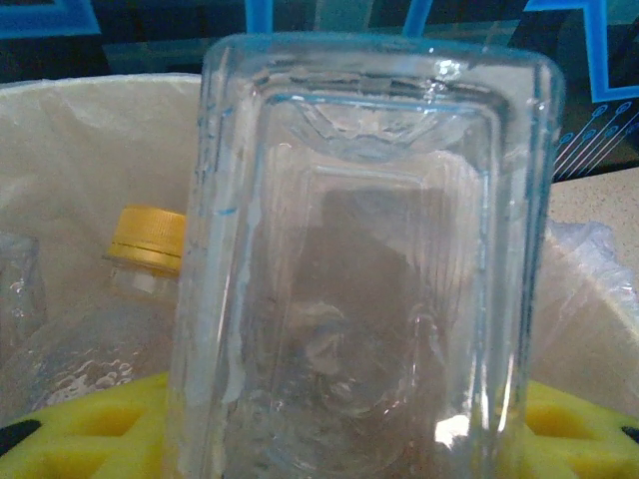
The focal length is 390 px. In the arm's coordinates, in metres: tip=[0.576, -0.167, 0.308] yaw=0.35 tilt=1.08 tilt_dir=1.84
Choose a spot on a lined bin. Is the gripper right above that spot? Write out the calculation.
Lined bin: at (91, 140)
Where the gripper would land: (324, 381)
Offset right in the picture ≈ -0.081 m
Offset up in the picture ≈ 0.079 m
Picture right, in the arm's axes = (cos(yaw), sin(yaw)) = (cos(0.35), sin(0.35)) = (0.939, 0.343)
Picture up, in the arm's axes = (-sin(yaw), cos(yaw)) = (-0.343, 0.939)
Move = offset right * picture right + offset up * picture up = -0.081 * (0.939, 0.343) + 0.079 * (-0.343, 0.939) = (-0.103, 0.046) m
New position = tip + move = (0.576, -0.167) + (-0.103, 0.046) = (0.473, -0.121) m
Length of the move = sqrt((-0.103)^2 + 0.046^2) = 0.113 m
Lined up (within 0.02 m)? 0.113 >= 0.02, so no
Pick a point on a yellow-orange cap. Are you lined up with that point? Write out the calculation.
Yellow-orange cap: at (148, 239)
Where the gripper would land: (324, 381)
Offset right in the picture ≈ -0.051 m
Offset up in the picture ≈ 0.038 m
Picture right, in the arm's axes = (cos(yaw), sin(yaw)) = (cos(0.35), sin(0.35)) = (0.939, 0.343)
Picture up, in the arm's axes = (-sin(yaw), cos(yaw)) = (-0.343, 0.939)
Move = offset right * picture right + offset up * picture up = -0.051 * (0.939, 0.343) + 0.038 * (-0.343, 0.939) = (-0.061, 0.018) m
New position = tip + move = (0.576, -0.167) + (-0.061, 0.018) = (0.515, -0.149) m
Length of the move = sqrt((-0.061)^2 + 0.018^2) = 0.064 m
Lined up (within 0.02 m)? 0.064 >= 0.02, so no
